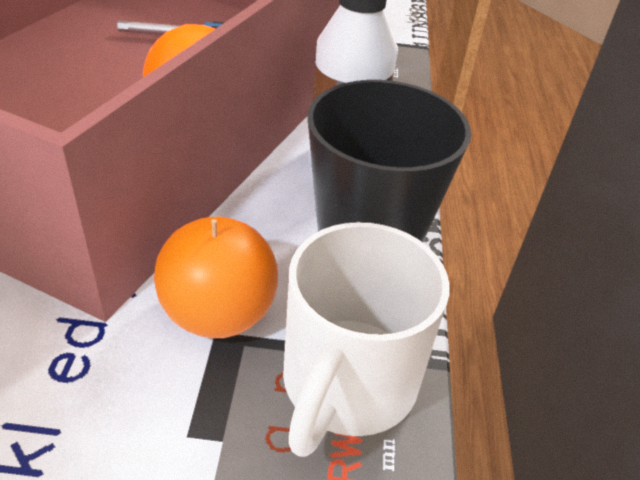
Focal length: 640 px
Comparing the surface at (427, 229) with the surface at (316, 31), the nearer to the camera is the surface at (427, 229).
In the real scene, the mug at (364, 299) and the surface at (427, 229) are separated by 5.9 cm, point to point.
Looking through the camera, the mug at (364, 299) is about 35.4 cm away.
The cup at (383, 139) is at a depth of 40.3 cm.
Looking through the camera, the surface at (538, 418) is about 120.2 cm away.
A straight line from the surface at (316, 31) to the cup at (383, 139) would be 13.2 cm long.
